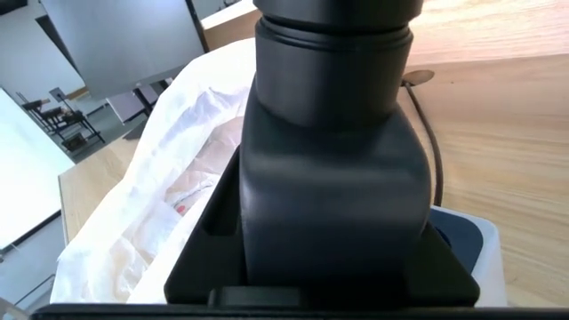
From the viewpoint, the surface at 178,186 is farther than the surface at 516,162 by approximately 7 inches.
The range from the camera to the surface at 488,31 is 14 inches.
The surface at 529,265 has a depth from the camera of 7 inches.
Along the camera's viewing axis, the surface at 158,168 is 16 inches out.
